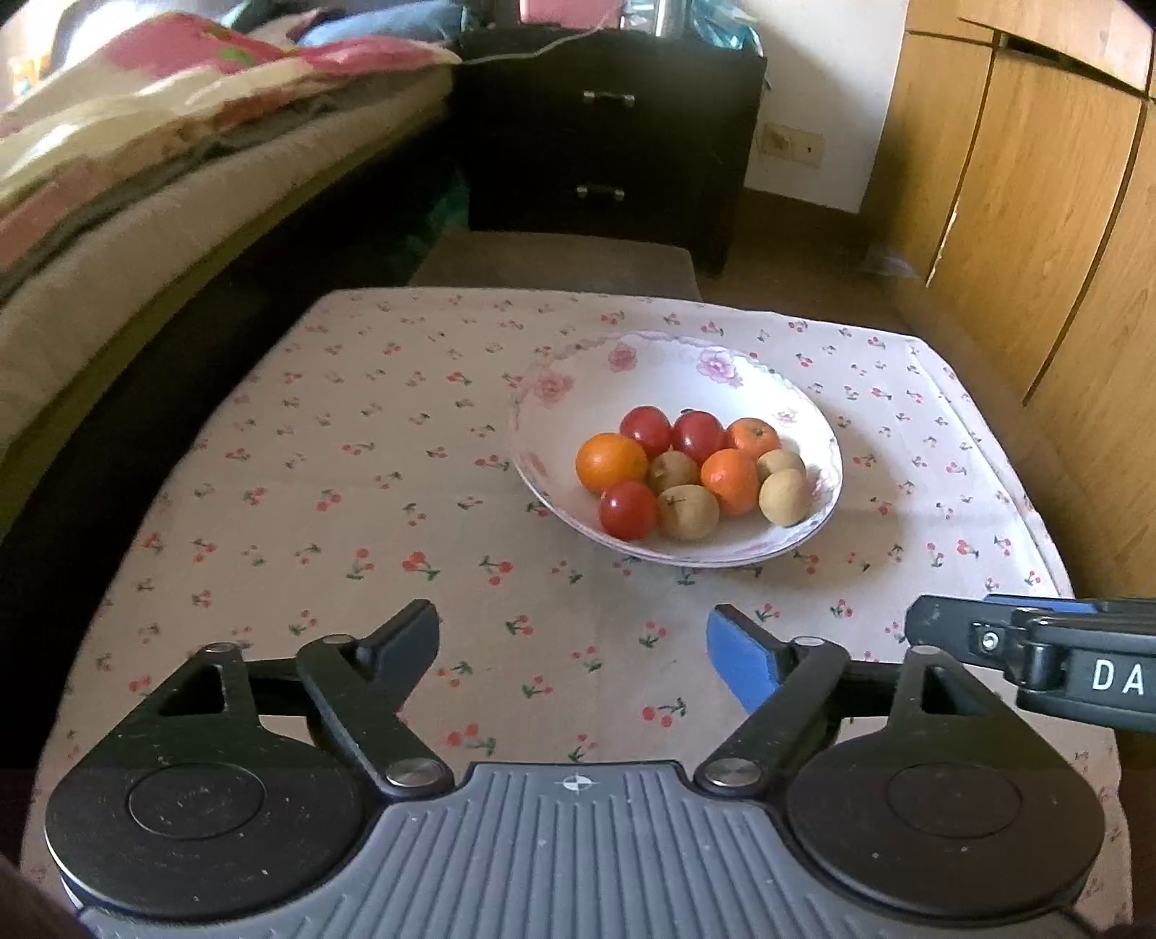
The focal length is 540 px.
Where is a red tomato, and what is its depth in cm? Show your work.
Location: (628, 506)
Edges: (599, 510), (657, 510)
Size in the image = 657 - 599 = 58 px
Physical size: about 2.7 cm
Distance from the camera = focal length * physical size / size in the image = 540 * 2.7 / 58 = 25.1 cm
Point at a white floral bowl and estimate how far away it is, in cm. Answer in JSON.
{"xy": [576, 396], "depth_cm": 33.0}
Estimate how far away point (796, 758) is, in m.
0.065
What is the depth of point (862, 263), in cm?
125.4
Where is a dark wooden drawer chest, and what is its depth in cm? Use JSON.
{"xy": [612, 135], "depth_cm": 86.3}
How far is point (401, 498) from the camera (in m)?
0.282
